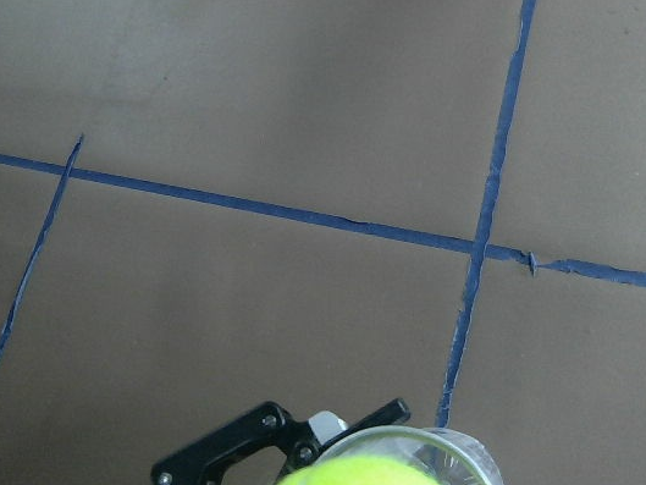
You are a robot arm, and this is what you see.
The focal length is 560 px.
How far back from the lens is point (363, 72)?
about 48.3 cm
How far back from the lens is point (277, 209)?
about 47.3 cm
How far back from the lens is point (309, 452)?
about 21.8 cm
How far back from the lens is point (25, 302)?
about 52.3 cm
